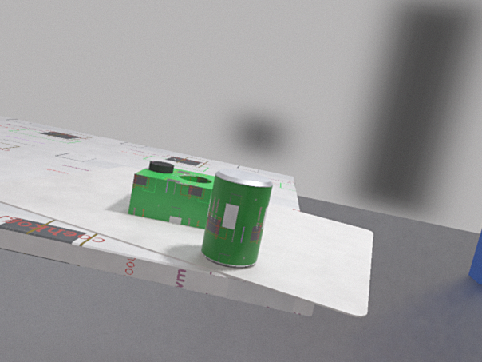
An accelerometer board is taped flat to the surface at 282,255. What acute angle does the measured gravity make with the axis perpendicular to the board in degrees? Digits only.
0

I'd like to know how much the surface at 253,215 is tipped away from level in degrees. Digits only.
90

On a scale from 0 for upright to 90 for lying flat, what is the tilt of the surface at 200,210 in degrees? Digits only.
0

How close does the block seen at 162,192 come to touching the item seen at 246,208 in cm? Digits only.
6.6

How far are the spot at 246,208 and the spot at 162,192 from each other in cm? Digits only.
18.7

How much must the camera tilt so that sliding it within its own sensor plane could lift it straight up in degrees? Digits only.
10

